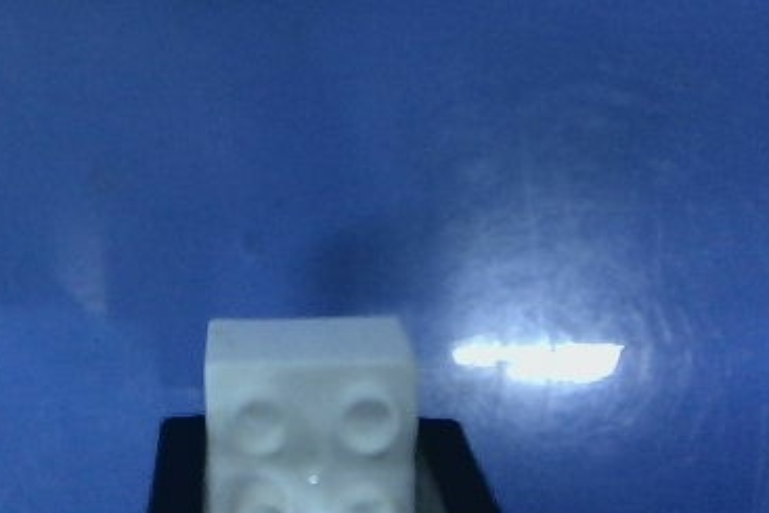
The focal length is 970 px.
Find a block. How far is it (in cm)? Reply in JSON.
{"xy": [311, 398], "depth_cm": 14.1}
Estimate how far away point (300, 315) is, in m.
0.187
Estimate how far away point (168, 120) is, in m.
0.182
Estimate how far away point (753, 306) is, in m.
0.187
